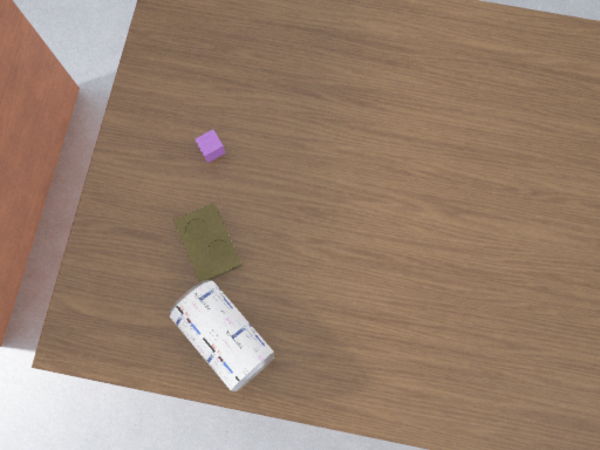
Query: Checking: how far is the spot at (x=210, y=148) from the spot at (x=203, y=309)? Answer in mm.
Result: About 215 mm
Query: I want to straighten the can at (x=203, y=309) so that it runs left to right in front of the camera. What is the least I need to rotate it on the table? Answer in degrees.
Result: About 48°
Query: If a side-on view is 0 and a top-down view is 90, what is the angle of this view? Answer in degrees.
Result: About 76°
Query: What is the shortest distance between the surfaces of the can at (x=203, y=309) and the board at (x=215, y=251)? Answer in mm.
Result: About 8 mm
